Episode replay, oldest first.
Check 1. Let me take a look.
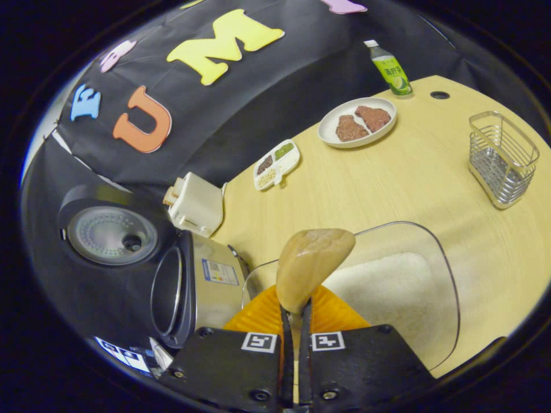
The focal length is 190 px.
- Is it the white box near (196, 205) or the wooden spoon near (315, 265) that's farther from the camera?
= white box
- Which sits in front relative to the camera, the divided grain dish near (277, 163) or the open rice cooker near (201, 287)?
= open rice cooker
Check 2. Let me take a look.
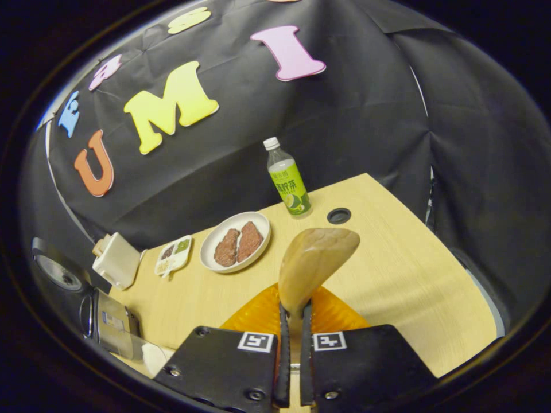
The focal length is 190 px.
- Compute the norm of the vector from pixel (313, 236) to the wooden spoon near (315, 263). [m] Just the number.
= 0.014
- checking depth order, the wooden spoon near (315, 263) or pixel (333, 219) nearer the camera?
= wooden spoon near (315, 263)
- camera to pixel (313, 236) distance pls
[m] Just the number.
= 0.081
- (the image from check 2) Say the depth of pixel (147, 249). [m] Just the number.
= 0.670
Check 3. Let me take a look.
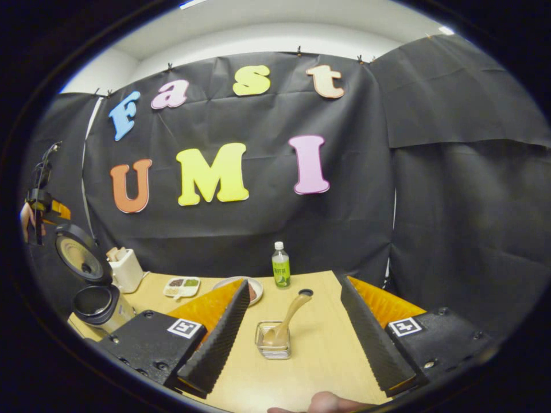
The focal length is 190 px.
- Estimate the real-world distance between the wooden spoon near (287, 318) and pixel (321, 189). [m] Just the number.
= 0.676
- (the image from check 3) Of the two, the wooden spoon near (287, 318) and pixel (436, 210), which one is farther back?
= pixel (436, 210)
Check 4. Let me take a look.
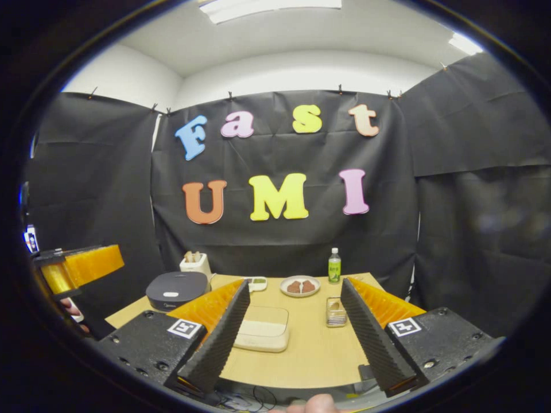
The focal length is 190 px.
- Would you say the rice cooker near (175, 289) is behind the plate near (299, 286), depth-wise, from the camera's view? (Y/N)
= N
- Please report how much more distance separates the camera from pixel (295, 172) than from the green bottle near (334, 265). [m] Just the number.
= 0.309
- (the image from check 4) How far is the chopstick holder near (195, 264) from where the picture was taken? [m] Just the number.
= 0.838
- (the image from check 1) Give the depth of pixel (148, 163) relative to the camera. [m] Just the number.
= 0.697
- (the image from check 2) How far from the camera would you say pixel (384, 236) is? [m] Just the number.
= 0.292
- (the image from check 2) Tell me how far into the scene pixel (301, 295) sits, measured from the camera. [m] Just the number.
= 0.089
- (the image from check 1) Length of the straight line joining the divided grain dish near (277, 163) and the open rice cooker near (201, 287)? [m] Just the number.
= 0.425
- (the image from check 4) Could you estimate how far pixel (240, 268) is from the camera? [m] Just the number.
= 1.132
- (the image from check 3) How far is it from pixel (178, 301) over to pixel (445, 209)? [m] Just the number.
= 1.178
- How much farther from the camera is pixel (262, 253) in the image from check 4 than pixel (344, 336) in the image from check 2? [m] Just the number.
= 1.068
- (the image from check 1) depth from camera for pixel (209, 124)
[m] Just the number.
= 0.613
